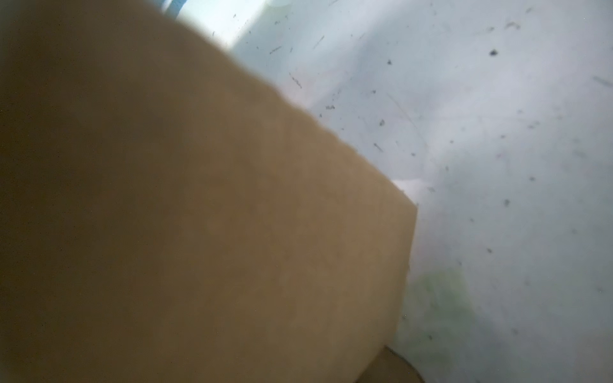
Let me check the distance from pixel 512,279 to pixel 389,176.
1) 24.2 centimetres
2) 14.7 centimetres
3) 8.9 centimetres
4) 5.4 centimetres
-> 4)
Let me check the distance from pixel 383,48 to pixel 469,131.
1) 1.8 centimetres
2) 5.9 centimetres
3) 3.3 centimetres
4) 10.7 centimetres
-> 2)
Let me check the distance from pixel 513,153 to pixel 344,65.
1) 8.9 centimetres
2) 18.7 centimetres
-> 1)
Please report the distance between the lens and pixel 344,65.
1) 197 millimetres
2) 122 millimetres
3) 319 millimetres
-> 2)
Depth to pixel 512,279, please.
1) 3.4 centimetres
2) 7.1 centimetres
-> 2)
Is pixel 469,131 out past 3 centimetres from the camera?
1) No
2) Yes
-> 2)
